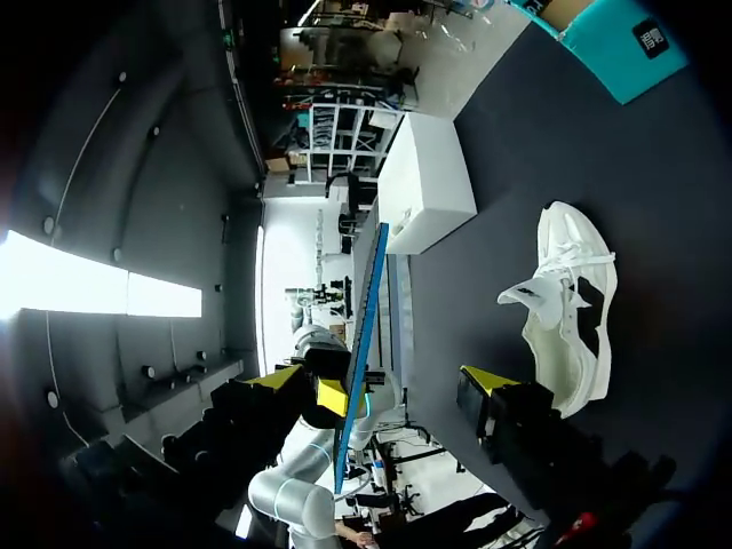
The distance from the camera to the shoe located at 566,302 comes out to 21 cm.
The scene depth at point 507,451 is 6 cm.
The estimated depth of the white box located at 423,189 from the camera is 48 cm.
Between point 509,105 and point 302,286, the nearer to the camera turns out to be point 509,105.
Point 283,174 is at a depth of 462 cm.
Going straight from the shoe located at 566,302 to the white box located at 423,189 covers 37 cm.
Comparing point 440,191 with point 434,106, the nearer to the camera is point 440,191.
